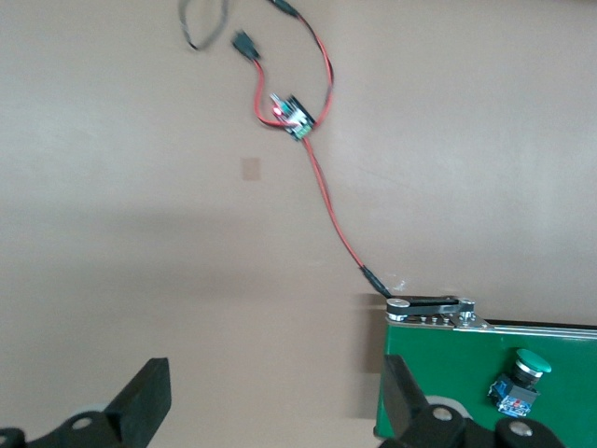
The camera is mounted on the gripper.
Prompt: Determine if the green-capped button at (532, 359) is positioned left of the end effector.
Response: Nope.

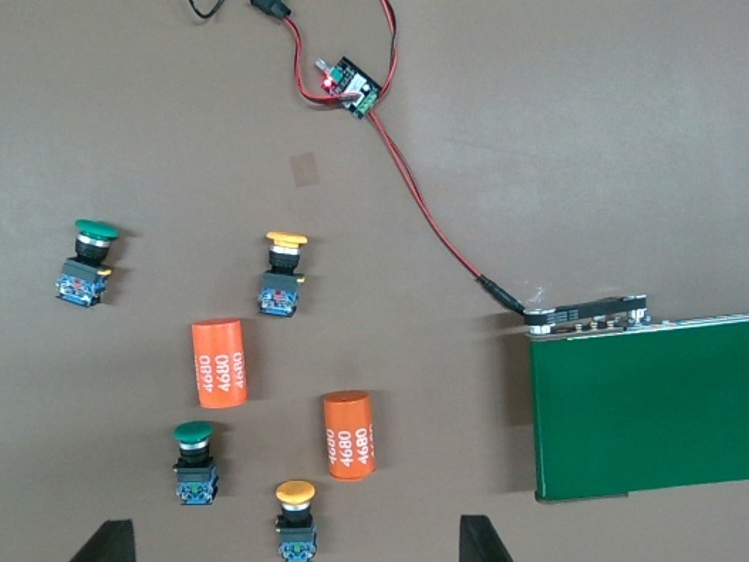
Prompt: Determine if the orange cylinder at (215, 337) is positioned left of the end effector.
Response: Yep.

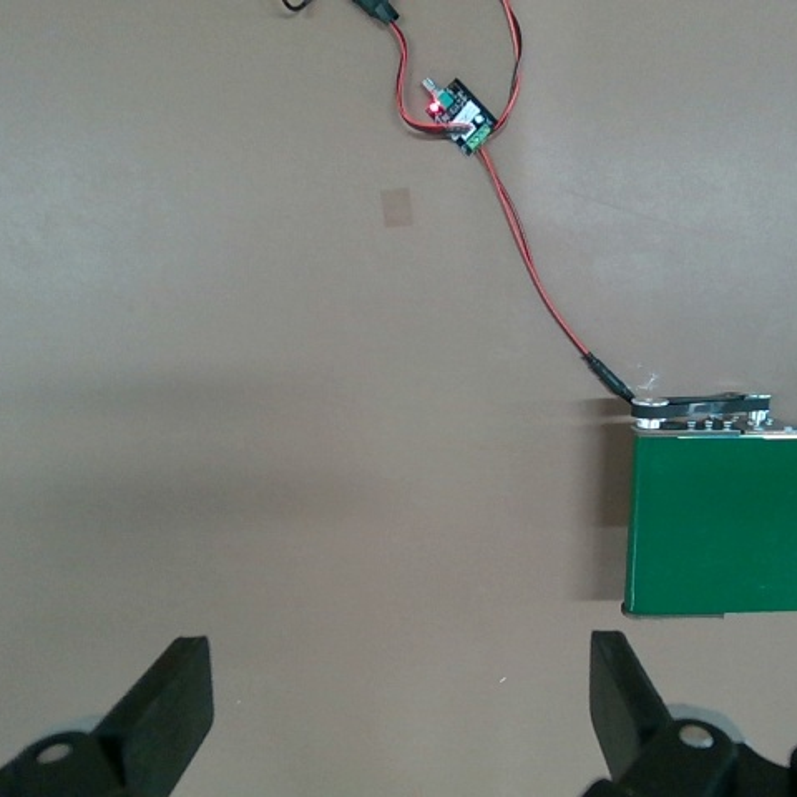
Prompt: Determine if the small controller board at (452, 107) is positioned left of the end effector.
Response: Nope.

